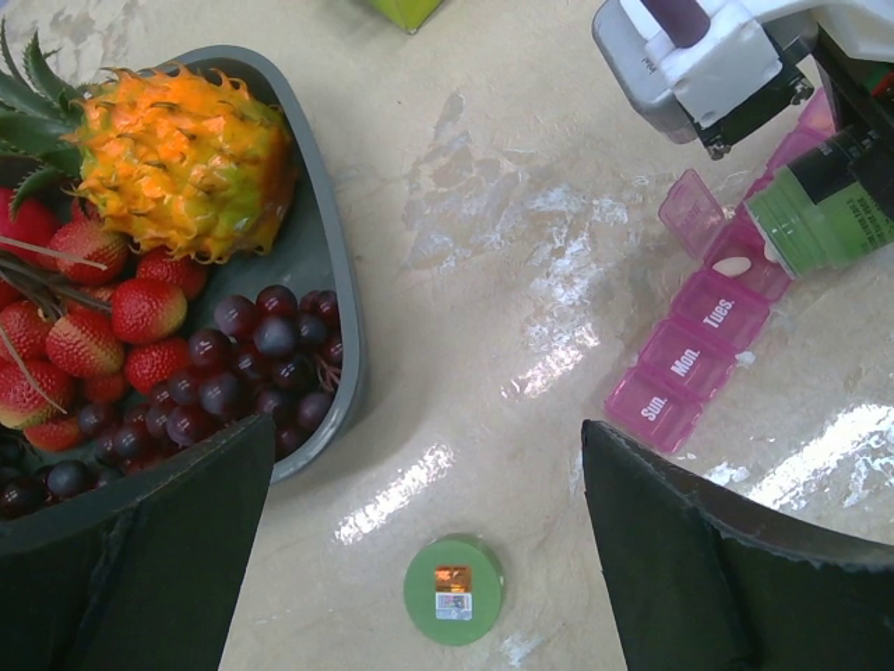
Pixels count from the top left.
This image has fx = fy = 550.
To grasp the bottle at (815, 215), the jaws have to slide right.
To line the gripper up with the pink organiser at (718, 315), it needs to move 13 cm right.
